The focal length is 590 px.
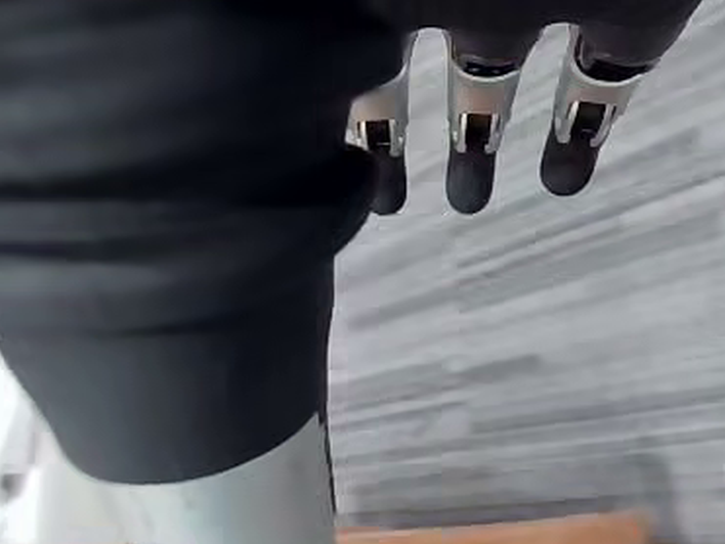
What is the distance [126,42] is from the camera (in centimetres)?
4.4

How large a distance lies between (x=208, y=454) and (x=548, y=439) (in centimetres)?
64.7

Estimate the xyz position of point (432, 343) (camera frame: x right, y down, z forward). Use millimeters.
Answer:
(99, 99, 801)

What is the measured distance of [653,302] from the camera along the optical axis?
23.49 inches

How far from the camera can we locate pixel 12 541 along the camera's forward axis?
2.202ft

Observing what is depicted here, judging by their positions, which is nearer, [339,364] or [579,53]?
[579,53]

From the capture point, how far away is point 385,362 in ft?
2.820

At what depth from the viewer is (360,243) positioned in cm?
96.5

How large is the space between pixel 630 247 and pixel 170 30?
666mm

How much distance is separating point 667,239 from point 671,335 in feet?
0.345

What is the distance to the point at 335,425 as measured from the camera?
35.56 inches

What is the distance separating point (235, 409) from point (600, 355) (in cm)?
63.2

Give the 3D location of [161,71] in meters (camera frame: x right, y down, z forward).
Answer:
(-0.014, -0.014, 0.045)

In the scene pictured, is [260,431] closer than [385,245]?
Yes

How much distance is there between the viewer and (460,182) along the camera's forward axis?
0.585ft

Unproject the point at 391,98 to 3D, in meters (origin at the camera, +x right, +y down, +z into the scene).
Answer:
(0.007, -0.038, 0.135)

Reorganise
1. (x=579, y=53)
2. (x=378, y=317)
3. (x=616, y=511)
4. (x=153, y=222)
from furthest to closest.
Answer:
(x=378, y=317) > (x=616, y=511) > (x=579, y=53) > (x=153, y=222)

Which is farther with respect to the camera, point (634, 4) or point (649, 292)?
point (649, 292)

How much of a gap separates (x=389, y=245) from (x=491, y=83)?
0.783 meters

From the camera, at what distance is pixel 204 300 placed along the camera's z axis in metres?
0.054

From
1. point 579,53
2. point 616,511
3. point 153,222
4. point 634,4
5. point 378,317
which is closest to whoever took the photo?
point 153,222

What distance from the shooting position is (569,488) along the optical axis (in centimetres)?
60.5

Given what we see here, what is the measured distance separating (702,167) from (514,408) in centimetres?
33.7
